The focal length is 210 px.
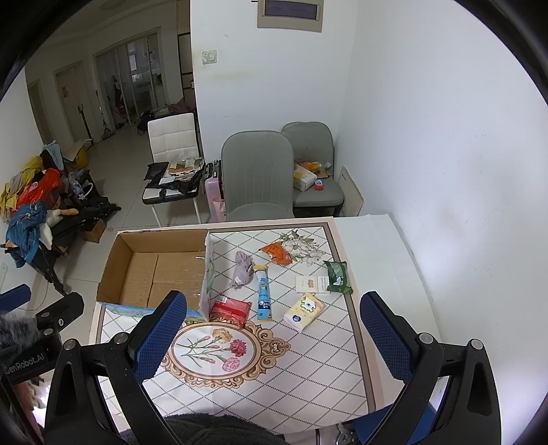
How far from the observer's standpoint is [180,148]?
1438 millimetres

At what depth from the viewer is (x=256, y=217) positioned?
3.863 feet

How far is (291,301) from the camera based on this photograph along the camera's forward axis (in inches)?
22.69

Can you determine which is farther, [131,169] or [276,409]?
[131,169]

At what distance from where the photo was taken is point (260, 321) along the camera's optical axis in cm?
53.5

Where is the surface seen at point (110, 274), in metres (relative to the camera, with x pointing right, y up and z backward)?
(-0.502, -0.130, -0.507)

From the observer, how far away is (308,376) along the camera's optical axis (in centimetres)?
44.0

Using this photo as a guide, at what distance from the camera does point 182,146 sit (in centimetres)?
143.0

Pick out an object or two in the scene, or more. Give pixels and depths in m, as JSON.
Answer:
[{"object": "green pouch", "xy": [337, 277], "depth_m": 0.588}, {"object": "orange pouch", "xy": [277, 252], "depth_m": 0.632}, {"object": "lilac cloth", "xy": [242, 269], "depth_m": 0.593}, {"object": "empty cardboard box", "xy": [154, 270], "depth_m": 0.607}, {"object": "white card pack", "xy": [310, 284], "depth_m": 0.599}, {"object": "white wall", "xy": [428, 154], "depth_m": 0.563}]

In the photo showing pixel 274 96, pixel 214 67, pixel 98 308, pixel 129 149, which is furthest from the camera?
pixel 129 149

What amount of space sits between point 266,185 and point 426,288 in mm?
934

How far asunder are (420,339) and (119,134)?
4.953 meters

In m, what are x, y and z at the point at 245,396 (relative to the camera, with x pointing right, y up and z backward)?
(-0.066, -0.405, -0.400)

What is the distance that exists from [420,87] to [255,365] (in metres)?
1.061

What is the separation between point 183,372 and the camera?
424mm

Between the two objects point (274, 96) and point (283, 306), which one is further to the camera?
point (274, 96)

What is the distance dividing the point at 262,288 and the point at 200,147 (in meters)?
1.368

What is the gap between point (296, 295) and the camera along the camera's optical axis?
0.590m
